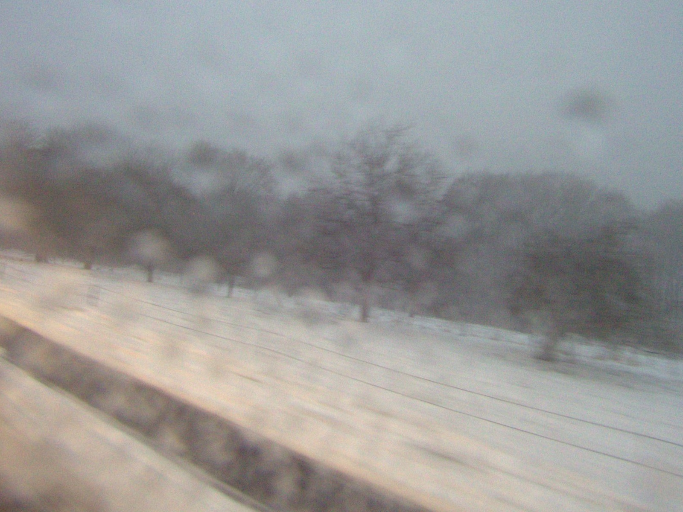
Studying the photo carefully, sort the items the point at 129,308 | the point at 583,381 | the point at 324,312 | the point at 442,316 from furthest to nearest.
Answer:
the point at 324,312
the point at 442,316
the point at 583,381
the point at 129,308

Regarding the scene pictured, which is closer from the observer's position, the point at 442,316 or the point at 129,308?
the point at 129,308

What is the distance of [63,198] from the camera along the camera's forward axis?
30.1 metres

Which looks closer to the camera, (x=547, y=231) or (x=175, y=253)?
(x=547, y=231)

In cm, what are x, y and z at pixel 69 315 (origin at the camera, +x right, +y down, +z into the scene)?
(-412, 87, 656)

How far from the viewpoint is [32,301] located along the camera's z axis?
7269 mm

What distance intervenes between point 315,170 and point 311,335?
367 inches

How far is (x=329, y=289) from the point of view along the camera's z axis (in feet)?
52.7

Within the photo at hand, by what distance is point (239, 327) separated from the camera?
8.86 meters

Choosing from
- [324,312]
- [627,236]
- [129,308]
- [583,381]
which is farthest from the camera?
[324,312]

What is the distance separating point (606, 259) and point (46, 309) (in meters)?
14.0

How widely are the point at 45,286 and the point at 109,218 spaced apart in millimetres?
19517

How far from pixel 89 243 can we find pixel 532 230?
26.0m

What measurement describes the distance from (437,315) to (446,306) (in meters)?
1.38

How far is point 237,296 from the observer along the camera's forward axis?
25.3 m

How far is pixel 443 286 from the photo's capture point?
1858cm

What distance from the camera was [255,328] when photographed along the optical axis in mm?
9428

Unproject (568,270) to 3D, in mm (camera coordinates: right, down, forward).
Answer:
(8423, 509, 15231)

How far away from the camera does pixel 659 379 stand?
14.2 metres

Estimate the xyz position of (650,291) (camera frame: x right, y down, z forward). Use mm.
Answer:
(9007, 986, 11877)

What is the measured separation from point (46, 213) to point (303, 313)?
19812 millimetres

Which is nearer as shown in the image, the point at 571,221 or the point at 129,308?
the point at 129,308

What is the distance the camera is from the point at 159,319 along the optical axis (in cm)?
777
